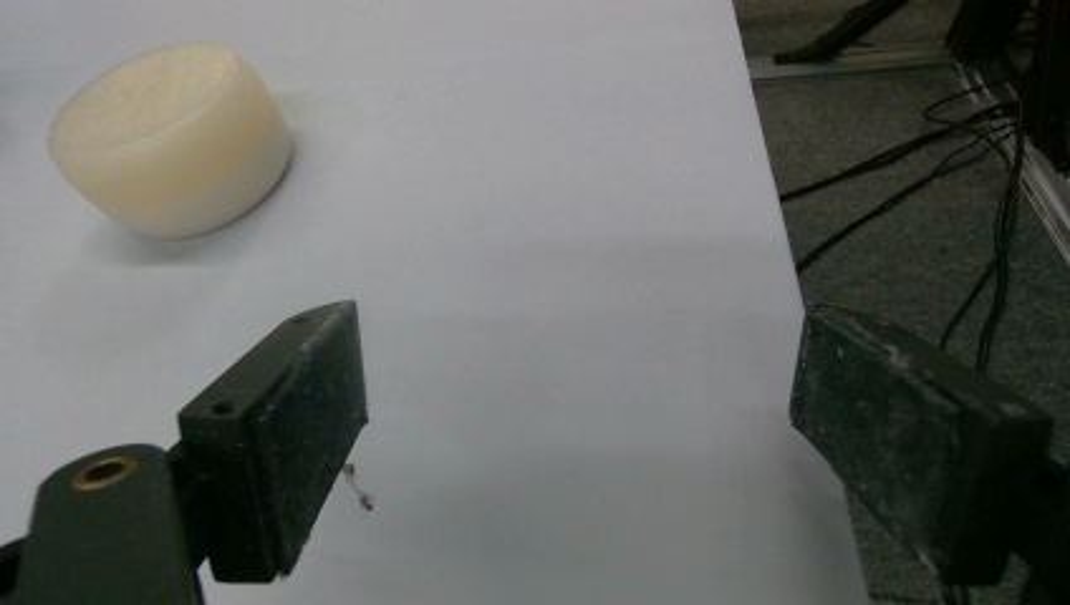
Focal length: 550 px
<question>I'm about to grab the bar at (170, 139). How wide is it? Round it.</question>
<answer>Maybe 6cm.</answer>
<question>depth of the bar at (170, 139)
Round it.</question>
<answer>About 16cm.</answer>
